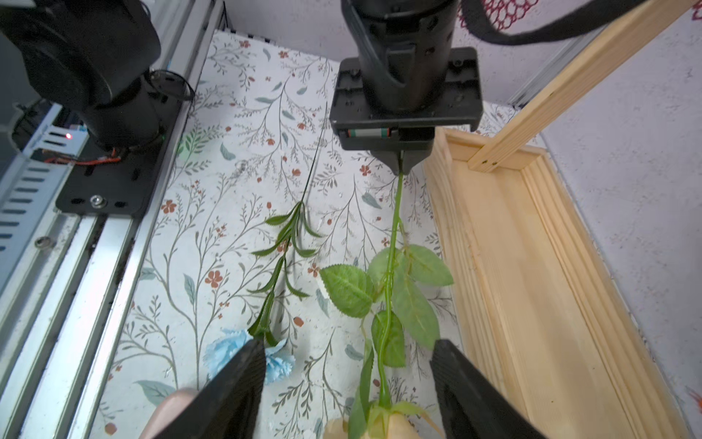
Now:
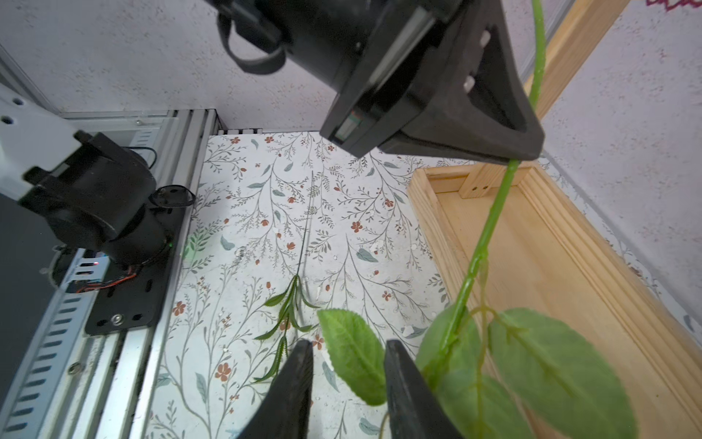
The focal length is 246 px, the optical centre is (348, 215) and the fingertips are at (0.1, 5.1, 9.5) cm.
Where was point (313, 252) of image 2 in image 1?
[318, 184]
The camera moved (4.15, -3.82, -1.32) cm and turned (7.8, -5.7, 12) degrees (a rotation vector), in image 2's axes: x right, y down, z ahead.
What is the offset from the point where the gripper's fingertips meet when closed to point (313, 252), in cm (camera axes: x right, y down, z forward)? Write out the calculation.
Same point in image 1: (318, 184)
Lens distortion: small, but non-square pixels can throw off triangulation
Depth by eye ~ 35.9 cm
Right of the camera ~ -5.1 cm
Down from the camera ~ 5.1 cm
Offset = (right, down, depth) - fingertips = (-5.1, 5.1, 35.9) - (0.1, 5.1, 9.5) = (-5.2, 0.0, 26.4) cm
Between the fingers? no
